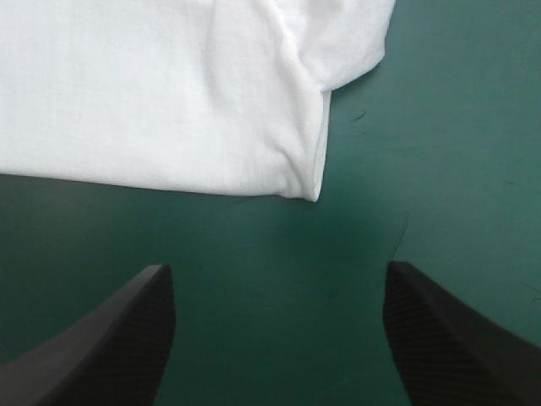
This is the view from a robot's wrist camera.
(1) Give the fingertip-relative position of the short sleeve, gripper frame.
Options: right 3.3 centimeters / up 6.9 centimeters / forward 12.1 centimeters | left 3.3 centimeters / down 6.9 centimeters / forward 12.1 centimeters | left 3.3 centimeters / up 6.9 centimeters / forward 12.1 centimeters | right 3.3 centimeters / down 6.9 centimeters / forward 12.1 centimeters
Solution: right 3.3 centimeters / up 6.9 centimeters / forward 12.1 centimeters
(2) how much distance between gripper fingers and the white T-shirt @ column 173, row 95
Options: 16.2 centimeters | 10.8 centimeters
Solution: 16.2 centimeters
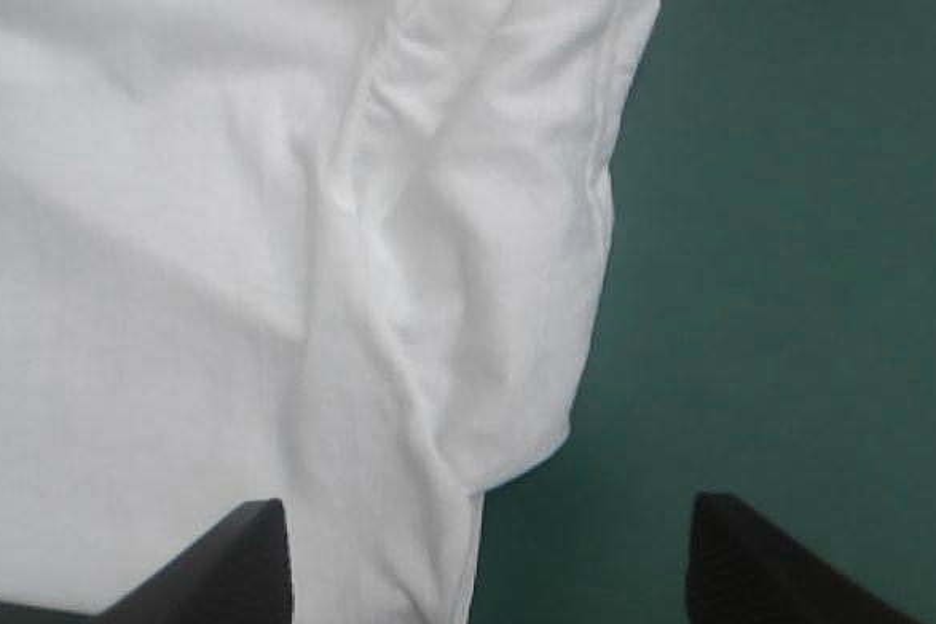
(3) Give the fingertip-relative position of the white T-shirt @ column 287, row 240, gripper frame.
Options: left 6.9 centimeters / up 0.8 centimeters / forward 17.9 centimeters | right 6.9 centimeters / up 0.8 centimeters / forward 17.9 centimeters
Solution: left 6.9 centimeters / up 0.8 centimeters / forward 17.9 centimeters
